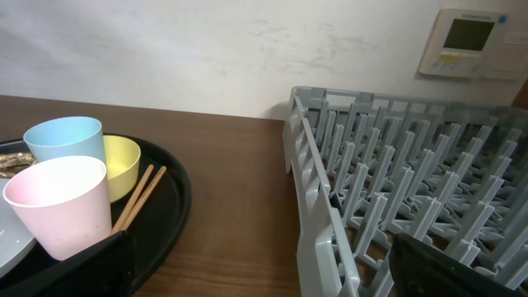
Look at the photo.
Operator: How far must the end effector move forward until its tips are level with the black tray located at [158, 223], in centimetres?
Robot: Around 17.9 centimetres
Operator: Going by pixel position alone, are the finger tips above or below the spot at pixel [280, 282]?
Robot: Above
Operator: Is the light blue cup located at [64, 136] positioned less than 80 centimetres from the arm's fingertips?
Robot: Yes
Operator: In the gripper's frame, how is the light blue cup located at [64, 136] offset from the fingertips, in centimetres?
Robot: 25.6 centimetres left; 5.8 centimetres down; 24.4 centimetres forward
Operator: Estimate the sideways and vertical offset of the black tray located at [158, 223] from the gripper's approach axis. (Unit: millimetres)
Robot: 124 millimetres left; 144 millimetres down
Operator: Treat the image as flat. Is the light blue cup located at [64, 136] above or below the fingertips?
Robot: Above
